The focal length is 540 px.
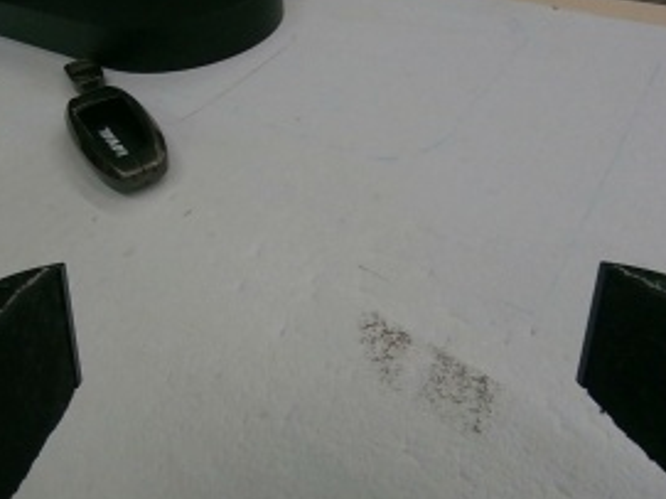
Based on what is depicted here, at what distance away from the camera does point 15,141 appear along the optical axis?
28.1 centimetres

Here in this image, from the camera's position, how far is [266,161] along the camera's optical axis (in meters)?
0.263

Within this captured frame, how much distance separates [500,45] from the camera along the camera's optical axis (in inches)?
13.32

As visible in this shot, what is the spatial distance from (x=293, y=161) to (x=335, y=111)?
4.8cm

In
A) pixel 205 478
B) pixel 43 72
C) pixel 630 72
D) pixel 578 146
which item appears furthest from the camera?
pixel 43 72

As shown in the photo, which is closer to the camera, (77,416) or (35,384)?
(35,384)

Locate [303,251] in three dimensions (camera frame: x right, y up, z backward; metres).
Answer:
(-0.013, -0.001, -0.221)

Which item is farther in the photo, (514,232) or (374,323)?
(514,232)

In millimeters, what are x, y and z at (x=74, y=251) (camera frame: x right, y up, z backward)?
(-112, -1, -221)

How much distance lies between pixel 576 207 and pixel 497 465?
0.123m

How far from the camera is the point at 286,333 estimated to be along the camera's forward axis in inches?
7.60

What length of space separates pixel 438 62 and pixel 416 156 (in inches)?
3.69

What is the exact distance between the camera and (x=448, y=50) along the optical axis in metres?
0.336

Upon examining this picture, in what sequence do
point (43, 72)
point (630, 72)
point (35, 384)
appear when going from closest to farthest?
1. point (35, 384)
2. point (630, 72)
3. point (43, 72)

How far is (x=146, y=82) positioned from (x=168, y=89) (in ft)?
0.065

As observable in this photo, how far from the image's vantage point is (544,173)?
25.3cm

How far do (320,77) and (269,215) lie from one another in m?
0.120

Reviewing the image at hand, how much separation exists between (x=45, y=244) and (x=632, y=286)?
0.725 feet

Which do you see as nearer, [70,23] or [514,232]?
[514,232]

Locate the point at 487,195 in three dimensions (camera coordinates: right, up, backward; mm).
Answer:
(66, 23, -243)

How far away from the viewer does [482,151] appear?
0.869ft

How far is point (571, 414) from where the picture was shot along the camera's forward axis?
172 millimetres

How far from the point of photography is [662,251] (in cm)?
21.9
